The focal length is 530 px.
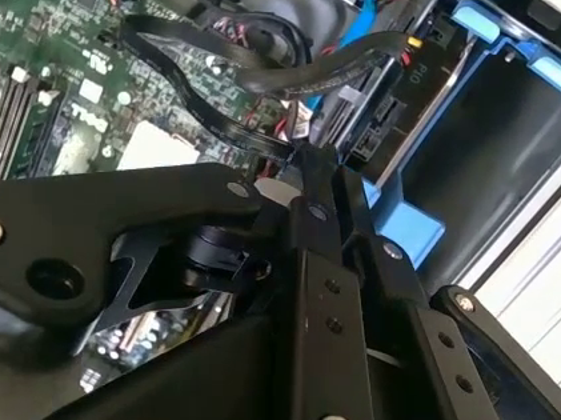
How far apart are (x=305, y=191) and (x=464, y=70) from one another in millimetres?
100

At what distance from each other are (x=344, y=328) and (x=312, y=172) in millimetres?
66

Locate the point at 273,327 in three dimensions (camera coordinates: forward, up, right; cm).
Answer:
(8.9, -2.0, -0.1)

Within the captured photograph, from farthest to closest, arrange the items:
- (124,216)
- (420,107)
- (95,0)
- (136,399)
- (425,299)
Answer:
(95,0), (420,107), (425,299), (124,216), (136,399)

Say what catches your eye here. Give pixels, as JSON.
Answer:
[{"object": "flat black disk wire", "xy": [283, 71]}]

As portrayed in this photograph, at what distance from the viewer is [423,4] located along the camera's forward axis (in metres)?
0.178

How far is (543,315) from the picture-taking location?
385mm

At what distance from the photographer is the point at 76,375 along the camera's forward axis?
7.3 centimetres

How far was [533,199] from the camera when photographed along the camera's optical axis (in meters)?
0.185

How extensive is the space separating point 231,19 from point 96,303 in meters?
0.273

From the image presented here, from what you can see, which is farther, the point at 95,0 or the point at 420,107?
the point at 95,0

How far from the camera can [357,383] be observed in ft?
0.248

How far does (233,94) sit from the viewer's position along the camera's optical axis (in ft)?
1.112

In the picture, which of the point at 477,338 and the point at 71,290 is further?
the point at 477,338

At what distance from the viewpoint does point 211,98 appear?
1.124 ft

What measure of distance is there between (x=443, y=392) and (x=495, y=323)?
4.0 cm

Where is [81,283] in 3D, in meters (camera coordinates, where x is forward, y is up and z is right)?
(0.074, -0.010, -0.027)

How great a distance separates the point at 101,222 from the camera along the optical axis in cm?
8.6
